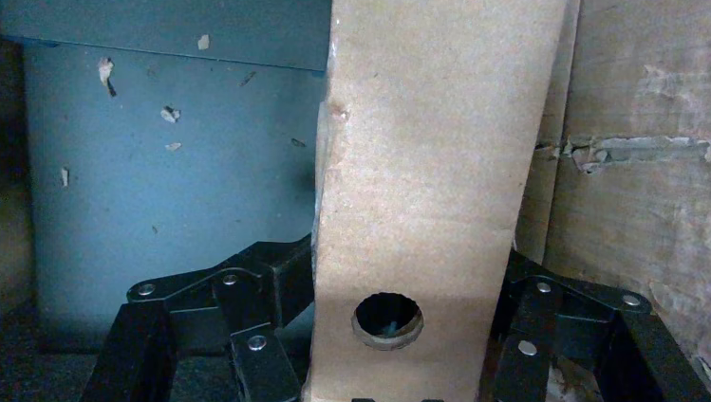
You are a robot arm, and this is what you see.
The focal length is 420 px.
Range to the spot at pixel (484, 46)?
10.1 centimetres.
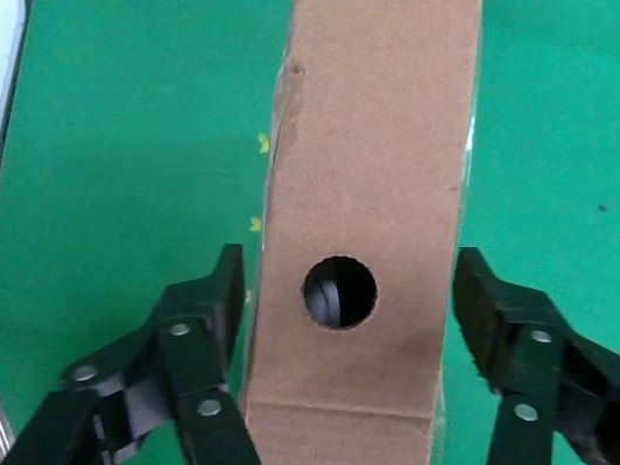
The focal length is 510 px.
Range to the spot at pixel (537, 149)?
40.5 centimetres.
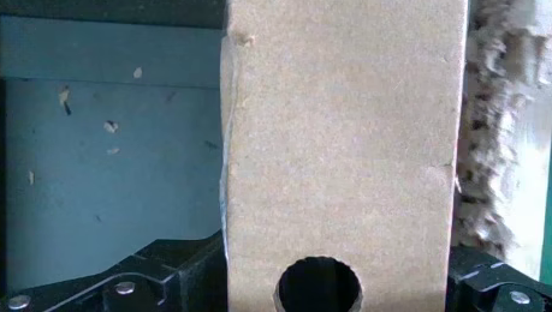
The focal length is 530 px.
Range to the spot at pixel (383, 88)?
11.6 centimetres.
